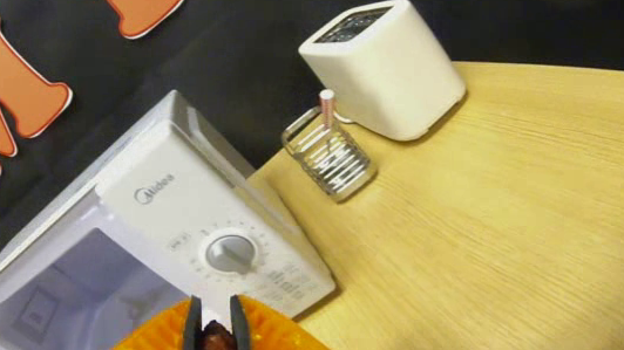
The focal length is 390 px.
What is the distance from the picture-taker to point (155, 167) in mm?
229

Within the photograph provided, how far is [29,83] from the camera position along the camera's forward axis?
518mm

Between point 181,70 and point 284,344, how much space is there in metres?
0.614

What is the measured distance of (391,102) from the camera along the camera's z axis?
403 mm

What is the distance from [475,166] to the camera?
1.163 ft

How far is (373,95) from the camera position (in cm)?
40.9

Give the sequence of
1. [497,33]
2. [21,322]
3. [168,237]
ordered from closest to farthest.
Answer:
[168,237], [21,322], [497,33]

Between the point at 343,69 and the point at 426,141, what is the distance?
137 mm

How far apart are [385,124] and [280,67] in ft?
1.010

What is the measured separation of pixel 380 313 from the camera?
0.975ft

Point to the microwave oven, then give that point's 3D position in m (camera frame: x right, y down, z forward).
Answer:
(208, 228), at (-0.072, 0.045, 0.259)

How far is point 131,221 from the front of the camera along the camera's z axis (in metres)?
0.239

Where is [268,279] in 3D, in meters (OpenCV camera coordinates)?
(-0.032, 0.097, 0.296)

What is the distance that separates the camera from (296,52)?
0.667m

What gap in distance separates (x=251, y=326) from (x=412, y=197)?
0.298 meters

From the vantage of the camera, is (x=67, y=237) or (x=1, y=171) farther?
(x=1, y=171)

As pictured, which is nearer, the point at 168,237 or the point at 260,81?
the point at 168,237

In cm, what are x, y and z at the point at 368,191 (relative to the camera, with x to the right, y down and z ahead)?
(6.7, 2.2, 43.6)
